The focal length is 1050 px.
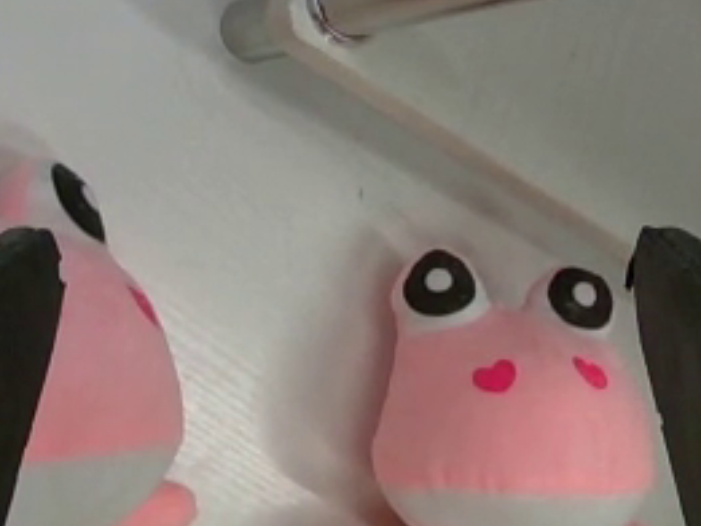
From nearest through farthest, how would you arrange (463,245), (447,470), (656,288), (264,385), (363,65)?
(656,288)
(363,65)
(447,470)
(264,385)
(463,245)

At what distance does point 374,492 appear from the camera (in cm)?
43.9

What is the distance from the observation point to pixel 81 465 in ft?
0.912

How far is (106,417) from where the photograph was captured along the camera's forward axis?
0.283 metres

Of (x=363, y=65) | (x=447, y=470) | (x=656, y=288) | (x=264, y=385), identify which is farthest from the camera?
(x=264, y=385)

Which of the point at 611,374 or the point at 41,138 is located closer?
the point at 41,138

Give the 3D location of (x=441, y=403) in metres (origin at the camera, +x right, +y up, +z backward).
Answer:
(0.033, -0.049, -0.385)

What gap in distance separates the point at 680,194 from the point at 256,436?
202 millimetres

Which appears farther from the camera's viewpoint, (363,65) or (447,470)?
(447,470)

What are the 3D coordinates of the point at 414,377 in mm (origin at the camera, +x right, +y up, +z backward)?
(24, -41, -398)

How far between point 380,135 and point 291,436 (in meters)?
0.125

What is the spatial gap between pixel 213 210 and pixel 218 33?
2.61 inches

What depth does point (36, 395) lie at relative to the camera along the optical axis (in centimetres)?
14.8

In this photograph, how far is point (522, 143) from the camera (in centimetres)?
39.0

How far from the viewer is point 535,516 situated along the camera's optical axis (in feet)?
1.241

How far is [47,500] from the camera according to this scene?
275mm

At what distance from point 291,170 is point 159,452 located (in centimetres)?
14.0

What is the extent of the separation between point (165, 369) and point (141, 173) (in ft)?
0.308

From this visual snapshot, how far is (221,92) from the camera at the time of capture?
1.283 feet

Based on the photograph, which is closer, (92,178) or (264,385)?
(92,178)

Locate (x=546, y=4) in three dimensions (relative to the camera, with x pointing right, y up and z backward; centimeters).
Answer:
(7.6, 10.0, -39.5)

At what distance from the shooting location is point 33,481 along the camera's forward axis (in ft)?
0.885
